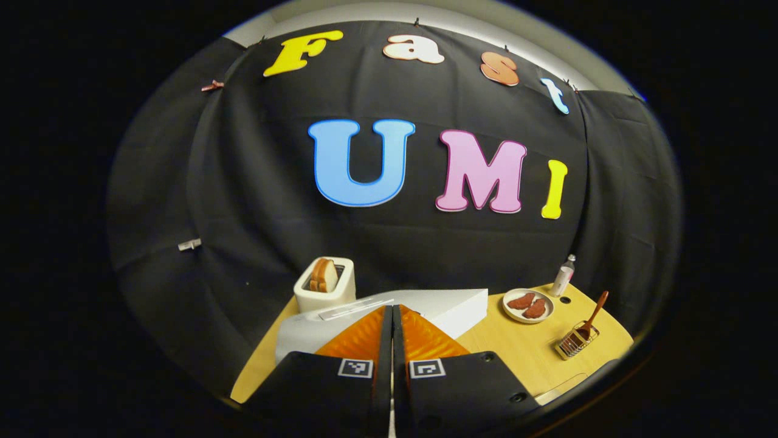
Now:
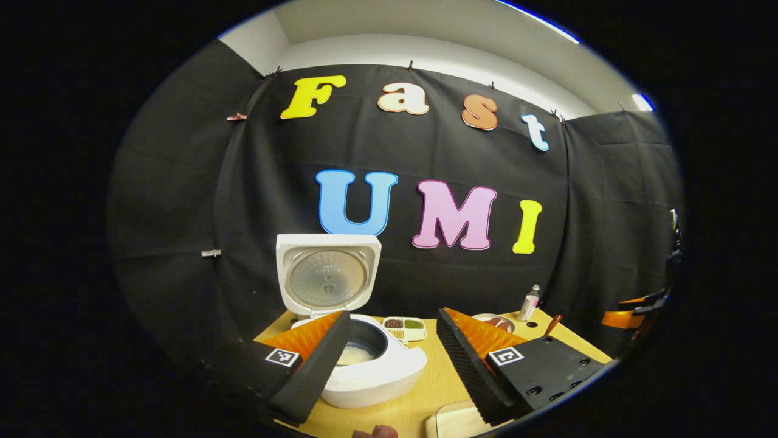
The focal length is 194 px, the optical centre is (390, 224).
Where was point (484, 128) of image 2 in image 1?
[506, 83]
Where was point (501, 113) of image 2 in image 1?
[521, 72]
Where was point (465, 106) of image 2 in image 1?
[483, 60]
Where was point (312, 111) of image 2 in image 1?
[302, 63]
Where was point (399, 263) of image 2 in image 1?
[419, 231]
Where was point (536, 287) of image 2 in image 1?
[572, 257]
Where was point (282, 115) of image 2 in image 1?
[265, 73]
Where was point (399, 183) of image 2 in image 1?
[416, 132]
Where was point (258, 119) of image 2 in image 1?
[236, 83]
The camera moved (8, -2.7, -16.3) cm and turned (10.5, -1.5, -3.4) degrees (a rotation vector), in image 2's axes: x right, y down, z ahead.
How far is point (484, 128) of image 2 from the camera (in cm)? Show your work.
Same point in image 1: (506, 83)
Lens distortion: too large to triangulate
Depth ~ 74.7 cm
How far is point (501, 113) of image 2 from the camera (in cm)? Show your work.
Same point in image 1: (521, 72)
Lens distortion: too large to triangulate
Depth ~ 73.9 cm
